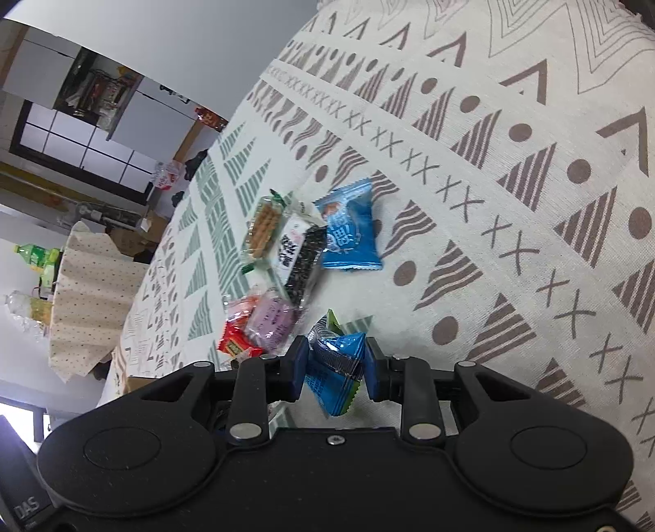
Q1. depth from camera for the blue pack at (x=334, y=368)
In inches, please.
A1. Estimated at 5.0 inches.

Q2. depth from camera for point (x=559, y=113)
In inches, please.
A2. Estimated at 5.1 inches.

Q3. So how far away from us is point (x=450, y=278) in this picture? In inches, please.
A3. The camera is 6.4 inches from point (x=450, y=278).

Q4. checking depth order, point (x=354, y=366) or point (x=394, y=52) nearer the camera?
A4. Point (x=354, y=366), by the look of it.

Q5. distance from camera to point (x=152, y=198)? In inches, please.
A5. It's 105.8 inches away.

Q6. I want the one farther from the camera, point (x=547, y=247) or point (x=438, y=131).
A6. The more distant is point (x=438, y=131).

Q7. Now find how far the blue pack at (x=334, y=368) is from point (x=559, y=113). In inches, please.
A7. Looks like 7.6 inches.

